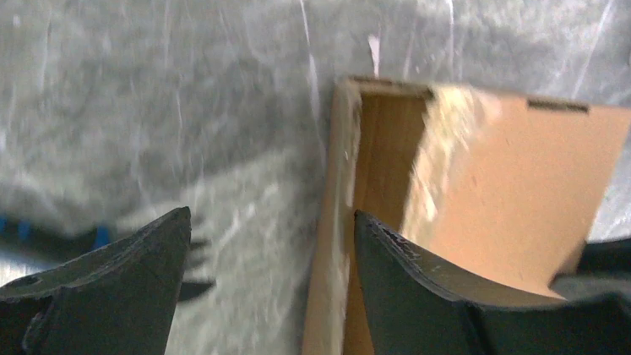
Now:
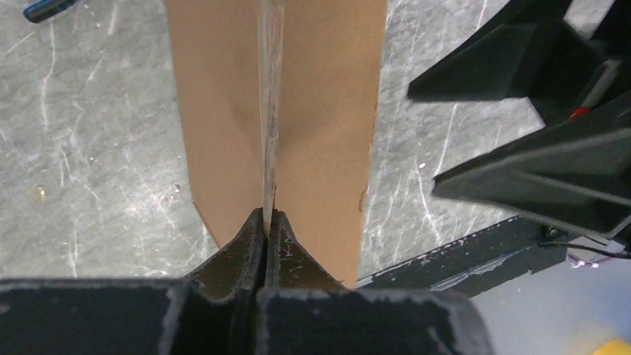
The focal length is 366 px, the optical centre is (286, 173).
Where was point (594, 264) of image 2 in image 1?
out of view
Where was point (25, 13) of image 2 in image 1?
out of view
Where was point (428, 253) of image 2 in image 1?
out of view
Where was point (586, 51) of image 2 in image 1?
moved
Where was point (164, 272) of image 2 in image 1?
out of view
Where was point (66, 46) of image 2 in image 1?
out of view
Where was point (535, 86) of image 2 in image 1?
moved
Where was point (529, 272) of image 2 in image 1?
out of view
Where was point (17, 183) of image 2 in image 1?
out of view
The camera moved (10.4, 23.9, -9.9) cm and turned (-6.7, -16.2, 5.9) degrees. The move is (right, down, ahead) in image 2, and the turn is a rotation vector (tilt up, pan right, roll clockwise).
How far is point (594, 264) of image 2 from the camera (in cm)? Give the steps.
Match in image 1: out of view, so can't triangulate
Depth by eye ≈ 60.4 cm
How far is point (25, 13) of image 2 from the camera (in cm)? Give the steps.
Match in image 1: out of view, so can't triangulate
Depth by eye ≈ 27.6 cm
